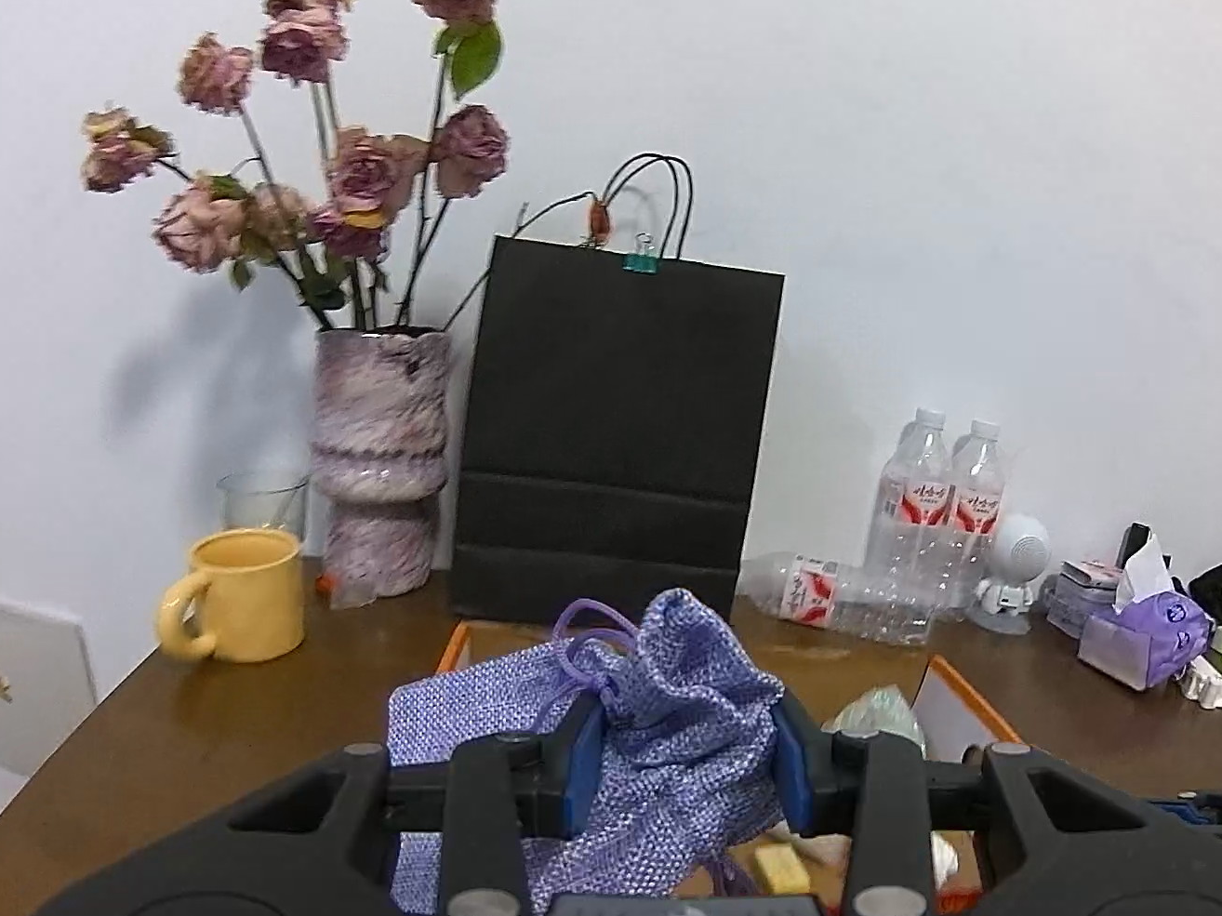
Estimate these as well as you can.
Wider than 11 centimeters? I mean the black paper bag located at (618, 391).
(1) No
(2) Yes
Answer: (2) Yes
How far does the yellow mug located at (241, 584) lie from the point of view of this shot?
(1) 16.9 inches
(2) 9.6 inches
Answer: (1) 16.9 inches
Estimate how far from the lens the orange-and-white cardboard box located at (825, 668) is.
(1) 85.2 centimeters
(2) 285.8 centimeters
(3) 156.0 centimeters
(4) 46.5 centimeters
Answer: (4) 46.5 centimeters
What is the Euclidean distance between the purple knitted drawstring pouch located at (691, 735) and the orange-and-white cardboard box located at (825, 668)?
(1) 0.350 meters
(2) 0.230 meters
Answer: (1) 0.350 meters
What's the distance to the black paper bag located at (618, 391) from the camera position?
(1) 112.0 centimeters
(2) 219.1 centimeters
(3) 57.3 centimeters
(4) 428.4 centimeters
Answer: (3) 57.3 centimeters
